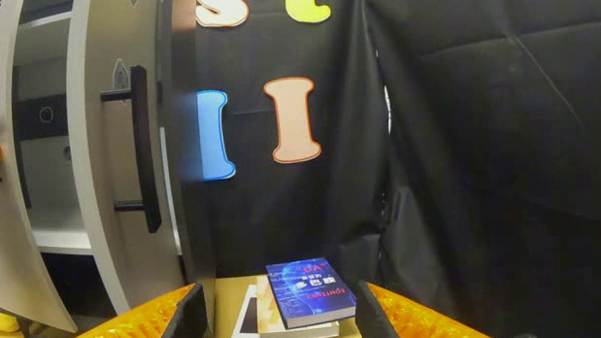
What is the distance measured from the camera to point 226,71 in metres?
0.88

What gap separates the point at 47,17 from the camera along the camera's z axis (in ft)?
0.94

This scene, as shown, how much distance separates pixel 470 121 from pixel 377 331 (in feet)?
2.00

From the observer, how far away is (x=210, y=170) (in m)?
0.87

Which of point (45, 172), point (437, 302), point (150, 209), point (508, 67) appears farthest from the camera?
point (437, 302)

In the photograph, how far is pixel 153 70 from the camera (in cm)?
36.1

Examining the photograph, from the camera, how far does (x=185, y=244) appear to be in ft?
1.35

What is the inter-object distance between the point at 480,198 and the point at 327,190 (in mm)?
495

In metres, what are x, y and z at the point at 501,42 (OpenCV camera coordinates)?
(0.384, -0.263, 0.454)

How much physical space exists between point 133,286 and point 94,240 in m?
0.07

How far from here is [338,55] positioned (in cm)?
93.3

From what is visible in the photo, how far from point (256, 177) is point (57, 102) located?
61.8 centimetres

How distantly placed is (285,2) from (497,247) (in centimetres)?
100.1

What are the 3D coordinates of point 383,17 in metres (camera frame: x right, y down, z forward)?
(0.256, -0.505, 0.807)

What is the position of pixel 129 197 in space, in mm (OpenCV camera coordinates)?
(-147, 29, 240)

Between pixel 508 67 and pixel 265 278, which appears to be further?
pixel 265 278

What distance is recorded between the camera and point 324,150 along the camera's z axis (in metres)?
0.96

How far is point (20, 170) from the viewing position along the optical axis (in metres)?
0.56

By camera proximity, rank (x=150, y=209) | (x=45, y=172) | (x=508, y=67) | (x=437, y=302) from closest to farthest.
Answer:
(x=150, y=209) → (x=508, y=67) → (x=45, y=172) → (x=437, y=302)

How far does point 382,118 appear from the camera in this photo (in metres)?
0.91

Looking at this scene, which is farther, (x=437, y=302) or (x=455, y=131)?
(x=437, y=302)

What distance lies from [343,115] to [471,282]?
65.7 centimetres

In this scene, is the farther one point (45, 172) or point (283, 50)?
point (283, 50)
